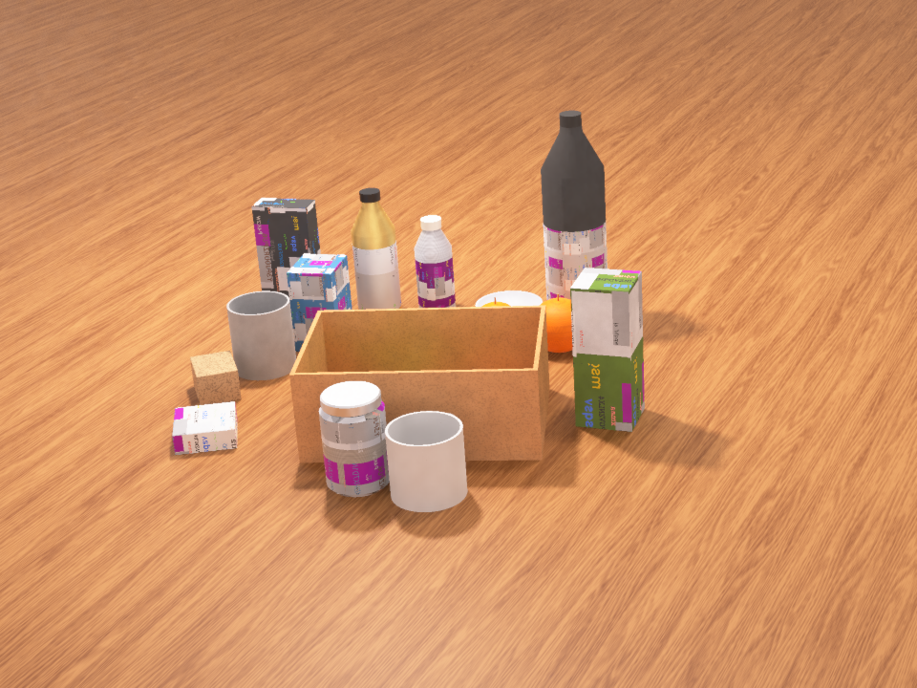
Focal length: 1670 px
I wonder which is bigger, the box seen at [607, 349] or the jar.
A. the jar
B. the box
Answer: B
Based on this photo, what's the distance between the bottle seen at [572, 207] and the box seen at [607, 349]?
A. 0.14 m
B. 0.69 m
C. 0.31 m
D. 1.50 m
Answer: C
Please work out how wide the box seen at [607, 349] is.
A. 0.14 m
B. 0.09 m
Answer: B
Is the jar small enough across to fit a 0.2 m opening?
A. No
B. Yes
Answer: B
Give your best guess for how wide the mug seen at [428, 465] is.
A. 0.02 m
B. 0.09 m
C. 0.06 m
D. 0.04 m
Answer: B
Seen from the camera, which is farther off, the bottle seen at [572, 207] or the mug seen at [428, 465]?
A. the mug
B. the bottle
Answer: B
